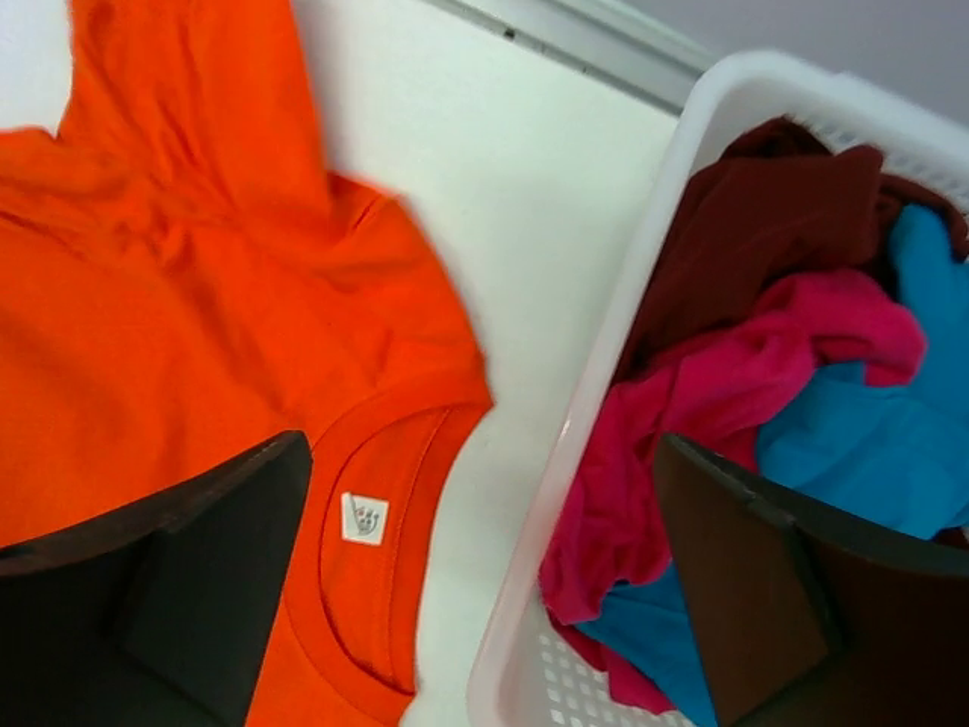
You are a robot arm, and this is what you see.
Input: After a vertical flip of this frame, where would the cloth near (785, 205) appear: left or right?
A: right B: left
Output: A
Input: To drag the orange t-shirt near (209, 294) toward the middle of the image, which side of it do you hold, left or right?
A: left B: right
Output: B
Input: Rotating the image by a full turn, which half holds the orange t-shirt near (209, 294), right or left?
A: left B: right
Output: A
